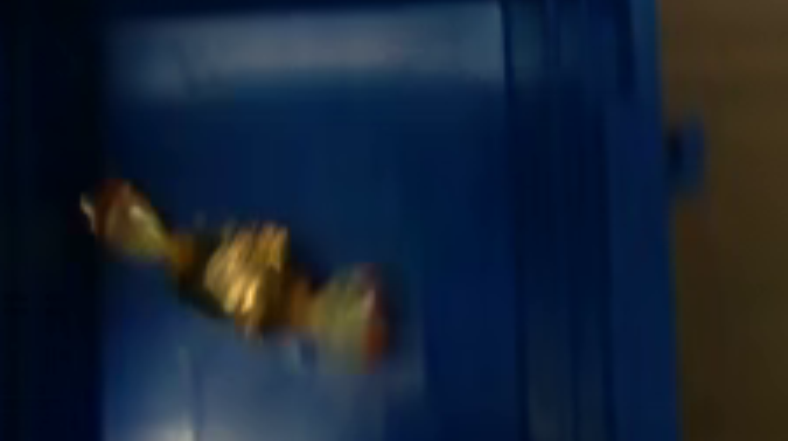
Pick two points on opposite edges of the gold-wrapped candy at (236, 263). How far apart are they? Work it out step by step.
Physical size ~ 1.8 cm
Edge pixels: (222, 316), (247, 225)
Apparent size = sqrt((247 - 222)**2 + (316 - 225)**2) = 94 px
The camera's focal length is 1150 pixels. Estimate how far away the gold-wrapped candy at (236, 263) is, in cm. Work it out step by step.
Distance from the camera = focal length * physical size / apparent size = 1150 * 1.8 / 94 = 22.0 cm
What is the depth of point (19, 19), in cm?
18.1
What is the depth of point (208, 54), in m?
0.225
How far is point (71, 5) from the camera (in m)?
0.210
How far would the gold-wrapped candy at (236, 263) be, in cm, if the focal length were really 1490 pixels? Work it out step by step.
Distance from the camera = focal length * physical size / apparent size = 1490 * 1.8 / 94 = 28.5 cm
